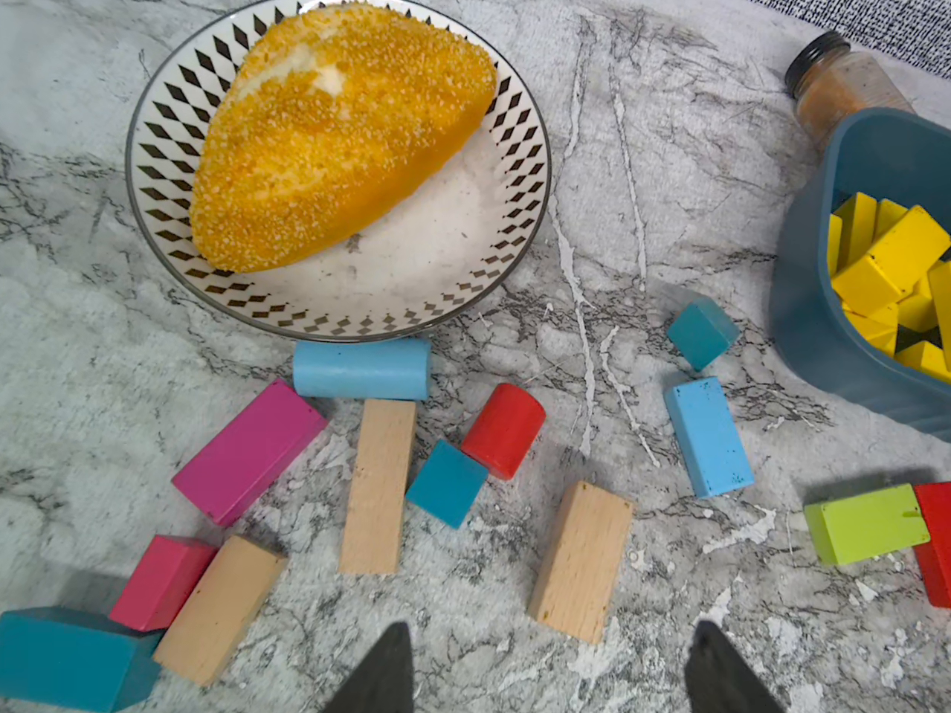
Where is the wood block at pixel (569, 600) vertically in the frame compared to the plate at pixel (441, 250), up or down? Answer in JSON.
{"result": "down"}
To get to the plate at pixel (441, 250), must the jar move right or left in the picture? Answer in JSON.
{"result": "left"}
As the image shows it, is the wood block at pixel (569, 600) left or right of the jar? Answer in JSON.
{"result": "left"}
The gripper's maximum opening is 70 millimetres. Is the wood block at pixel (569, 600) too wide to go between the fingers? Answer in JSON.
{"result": false}
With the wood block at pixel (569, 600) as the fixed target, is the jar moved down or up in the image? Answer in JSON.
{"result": "down"}
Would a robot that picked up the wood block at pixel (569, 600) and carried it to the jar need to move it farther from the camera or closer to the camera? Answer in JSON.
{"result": "farther"}
